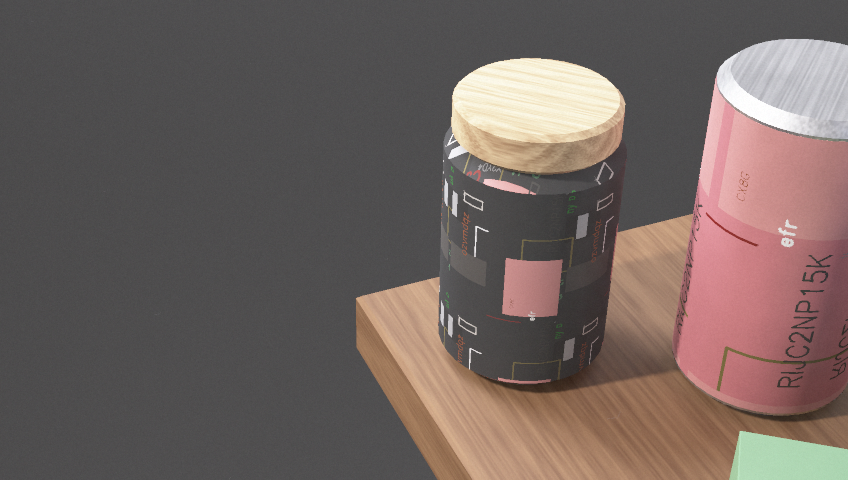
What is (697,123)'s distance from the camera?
195.1 centimetres

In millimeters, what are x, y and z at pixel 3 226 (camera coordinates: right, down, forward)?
(-569, -18, 1684)

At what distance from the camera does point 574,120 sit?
0.408 meters

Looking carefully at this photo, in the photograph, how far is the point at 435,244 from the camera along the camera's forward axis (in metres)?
1.666

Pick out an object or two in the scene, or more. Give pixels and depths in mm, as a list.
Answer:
- can (771, 234): 406 mm

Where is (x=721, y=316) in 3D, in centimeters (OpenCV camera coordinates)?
(10.4, 2.7, 43.4)

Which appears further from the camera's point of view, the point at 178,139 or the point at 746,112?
the point at 178,139

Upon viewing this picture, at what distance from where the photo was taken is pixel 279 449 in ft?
4.405

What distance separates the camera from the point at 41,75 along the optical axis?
6.714 feet

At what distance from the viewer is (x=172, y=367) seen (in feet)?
4.759

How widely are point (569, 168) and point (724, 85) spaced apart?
57 mm

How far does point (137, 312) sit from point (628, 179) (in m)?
0.729

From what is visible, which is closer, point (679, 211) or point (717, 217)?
point (717, 217)

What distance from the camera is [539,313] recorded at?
43.6 cm

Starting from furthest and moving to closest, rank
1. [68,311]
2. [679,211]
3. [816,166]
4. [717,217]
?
[679,211], [68,311], [717,217], [816,166]

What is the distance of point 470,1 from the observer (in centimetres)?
231.9

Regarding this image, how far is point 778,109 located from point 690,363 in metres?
0.111

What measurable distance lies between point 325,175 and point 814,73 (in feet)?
4.671
